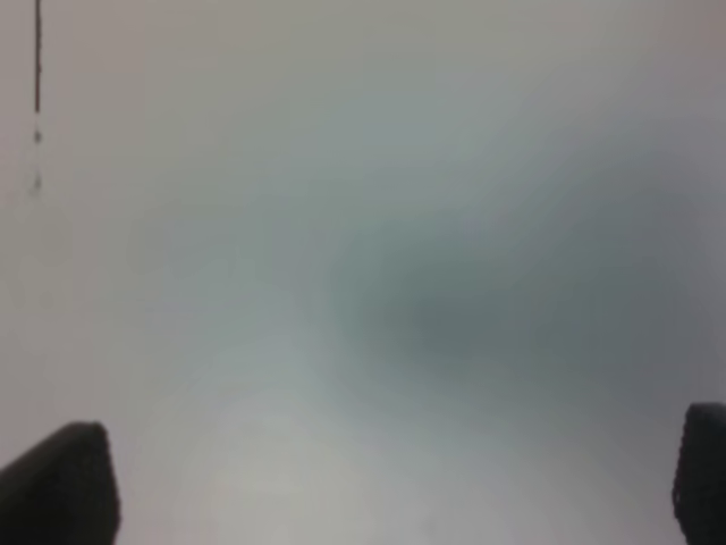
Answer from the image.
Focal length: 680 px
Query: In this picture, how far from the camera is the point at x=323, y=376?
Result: Somewhere near 28.7 centimetres.
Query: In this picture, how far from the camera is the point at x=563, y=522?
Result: Somewhere near 27.2 centimetres.
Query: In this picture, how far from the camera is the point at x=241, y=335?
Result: Somewhere near 29.2 centimetres.
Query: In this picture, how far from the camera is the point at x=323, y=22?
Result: Somewhere near 29.6 centimetres.
